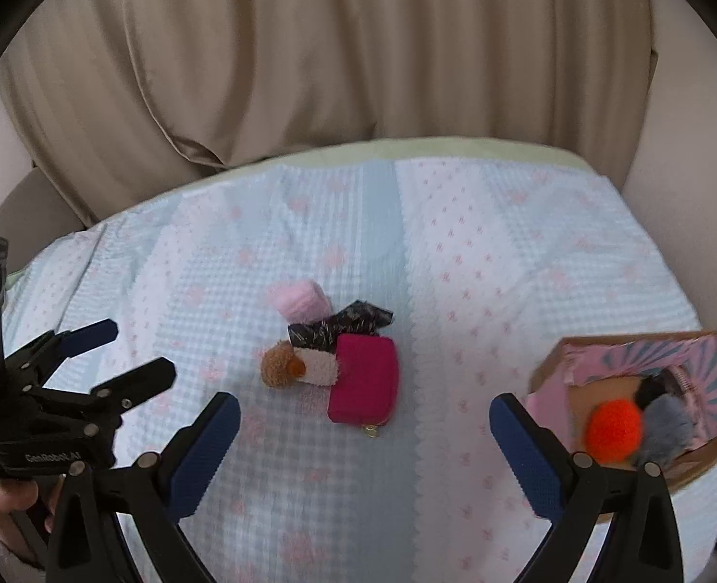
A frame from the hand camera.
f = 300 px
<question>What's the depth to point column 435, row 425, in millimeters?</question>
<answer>268</answer>
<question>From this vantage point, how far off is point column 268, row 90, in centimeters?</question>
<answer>54.3</answer>
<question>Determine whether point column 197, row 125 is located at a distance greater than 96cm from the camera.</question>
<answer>No.</answer>
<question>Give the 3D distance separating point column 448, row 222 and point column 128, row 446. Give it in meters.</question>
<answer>0.575</answer>
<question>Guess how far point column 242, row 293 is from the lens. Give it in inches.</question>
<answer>16.0</answer>
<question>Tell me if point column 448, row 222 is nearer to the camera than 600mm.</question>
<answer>Yes.</answer>
